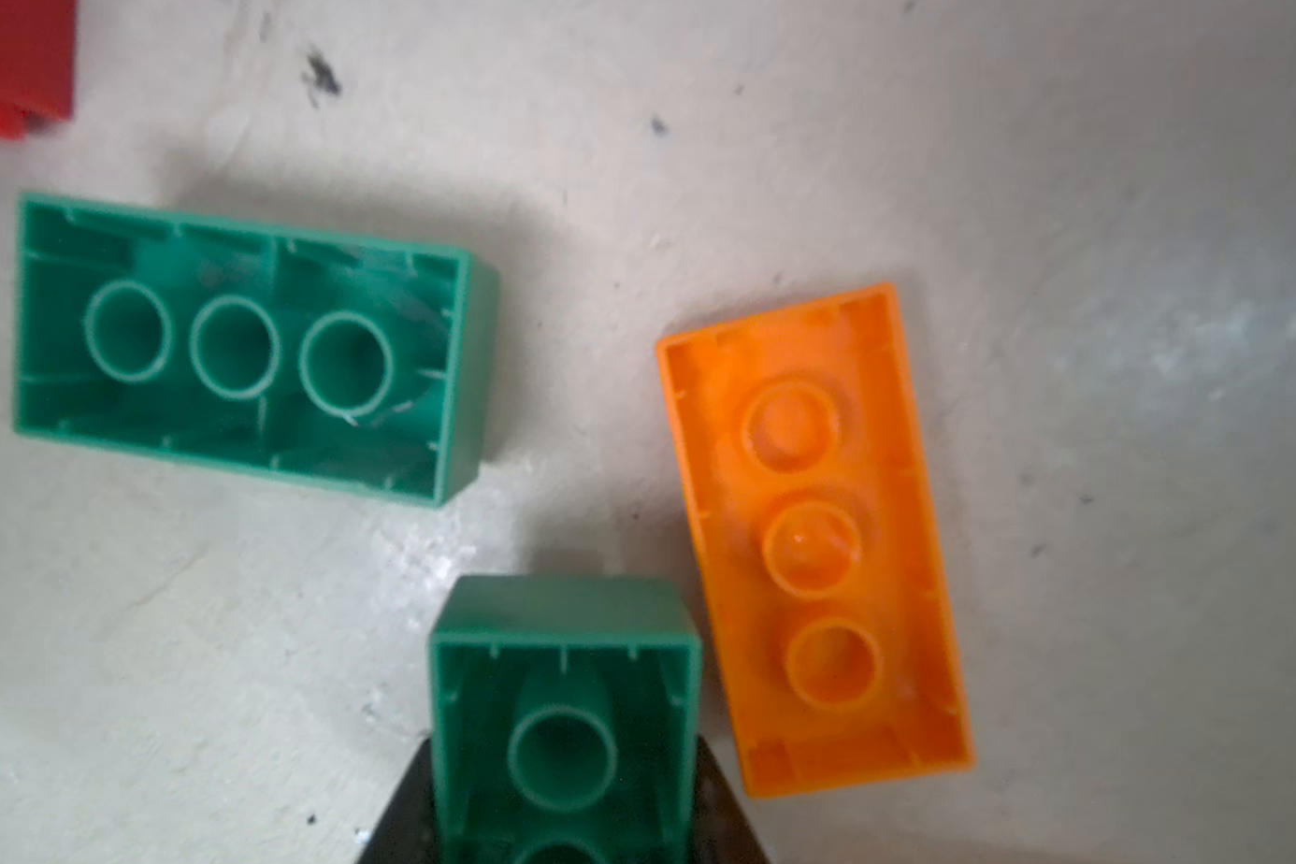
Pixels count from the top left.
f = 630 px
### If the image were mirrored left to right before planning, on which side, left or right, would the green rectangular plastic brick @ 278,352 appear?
right

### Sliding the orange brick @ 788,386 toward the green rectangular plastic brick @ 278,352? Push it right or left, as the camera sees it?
left

